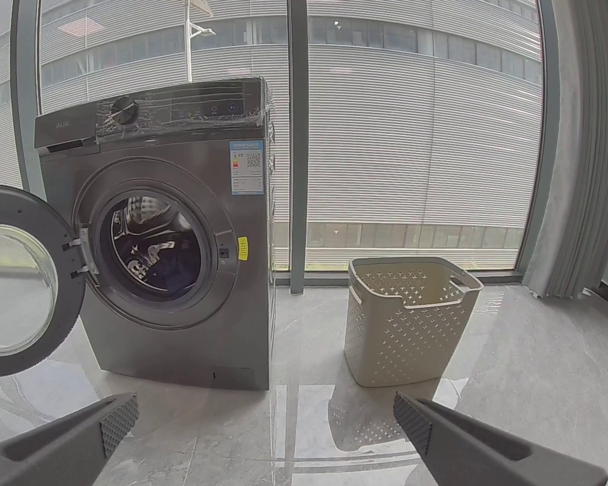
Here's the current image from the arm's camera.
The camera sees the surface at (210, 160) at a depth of 0.53 meters.
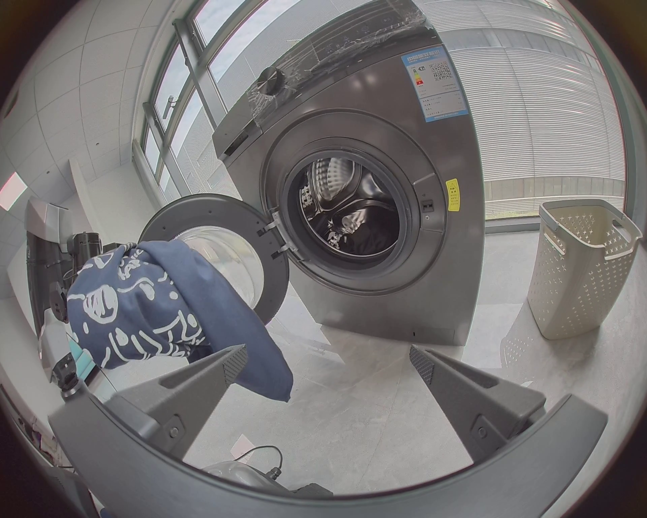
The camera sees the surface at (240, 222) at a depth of 0.42 meters.
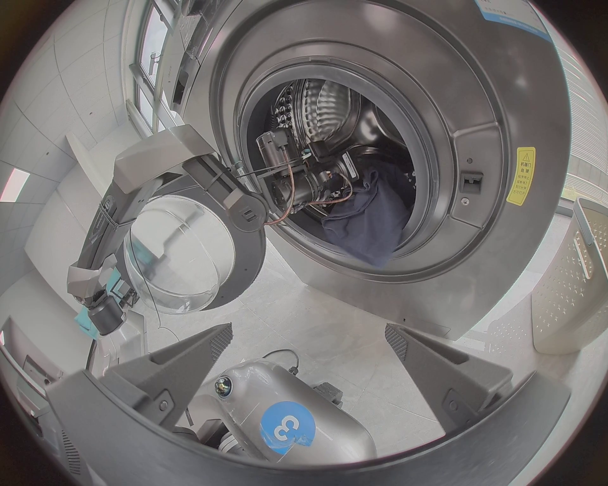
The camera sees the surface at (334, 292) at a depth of 0.55 meters.
